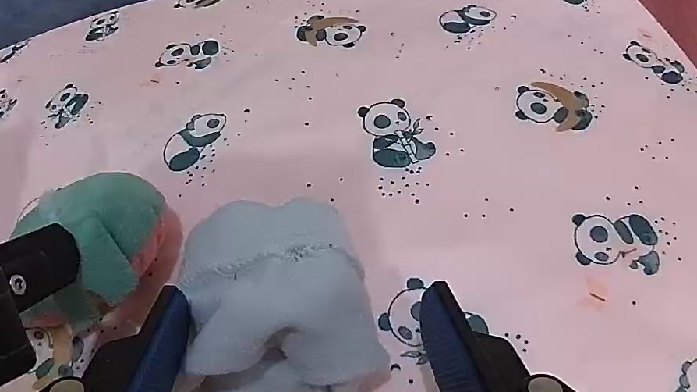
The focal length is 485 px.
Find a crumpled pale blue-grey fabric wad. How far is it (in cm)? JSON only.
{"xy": [280, 304], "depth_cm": 10.9}
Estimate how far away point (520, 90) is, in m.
0.197
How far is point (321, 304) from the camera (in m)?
0.111
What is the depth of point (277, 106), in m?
0.214
